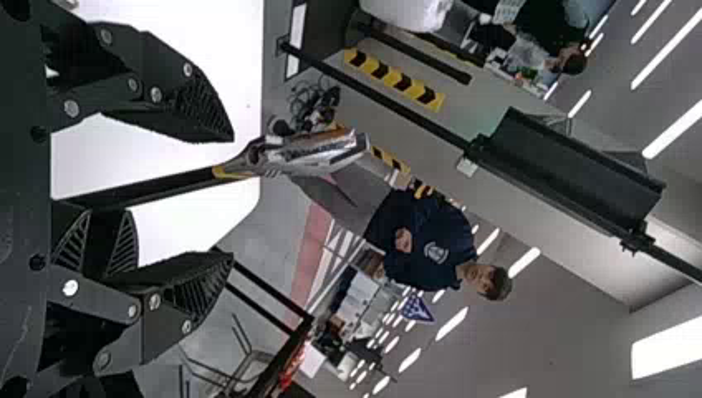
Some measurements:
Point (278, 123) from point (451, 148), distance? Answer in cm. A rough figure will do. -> ~123 cm.
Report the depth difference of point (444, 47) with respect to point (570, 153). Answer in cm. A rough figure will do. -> ~106 cm.
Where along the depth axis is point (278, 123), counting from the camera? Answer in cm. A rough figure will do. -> ~233 cm.
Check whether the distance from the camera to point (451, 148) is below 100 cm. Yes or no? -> No.
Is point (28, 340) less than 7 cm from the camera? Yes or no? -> No.
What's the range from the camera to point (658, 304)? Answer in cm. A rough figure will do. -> ~243 cm.
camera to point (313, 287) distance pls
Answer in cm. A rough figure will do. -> ~598 cm.
